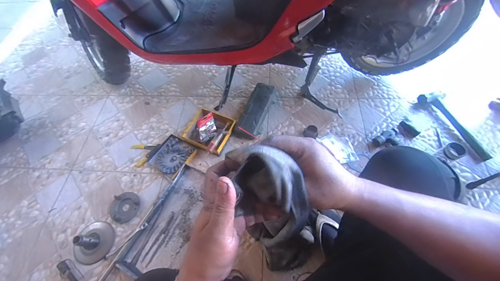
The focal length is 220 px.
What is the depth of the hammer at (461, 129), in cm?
91.0
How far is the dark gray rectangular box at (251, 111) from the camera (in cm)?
99.2
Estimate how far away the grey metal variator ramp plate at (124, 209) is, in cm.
82.1
